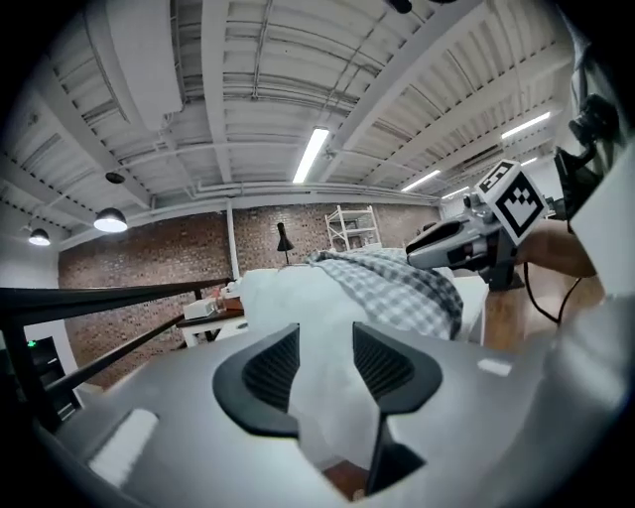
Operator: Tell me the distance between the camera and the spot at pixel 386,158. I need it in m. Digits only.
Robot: 3.05
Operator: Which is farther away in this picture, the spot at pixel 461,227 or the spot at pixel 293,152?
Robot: spot at pixel 293,152
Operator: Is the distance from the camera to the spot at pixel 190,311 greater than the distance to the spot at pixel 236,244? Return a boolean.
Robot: False
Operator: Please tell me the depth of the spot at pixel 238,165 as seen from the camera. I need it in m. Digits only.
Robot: 2.36
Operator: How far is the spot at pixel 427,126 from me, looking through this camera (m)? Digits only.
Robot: 2.03
